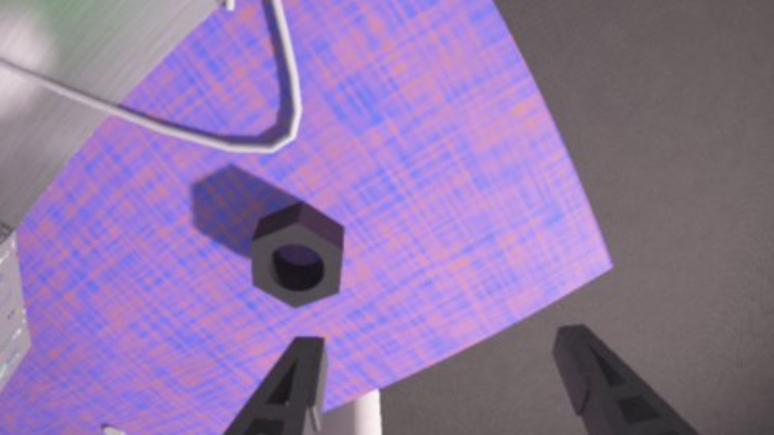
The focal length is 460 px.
What two moves in the plane normal to the approach direction would put the TCP in line with the coin? Use a full sentence.
Answer:
In the wrist camera view, aligning the jaws with the coin takes a move of 21.3 centimetres to the left and 20.9 centimetres down.
How far left or right should I steer the arm to line up with the nut? Use a full sentence.
Answer:
With respect to the gripper tips, the lateral displacement of the nut is 5.6 centimetres to the left.
Is point (373, 306) positioned less than 10 centimetres from the arm's fingertips? Reply YES or NO.
Answer:
NO
How far do I shift left or right to line up with point (523, 202)? Use a full sentence.
Answer:
Taken left-right from the claw, point (523, 202) is located 5.2 centimetres to the right.
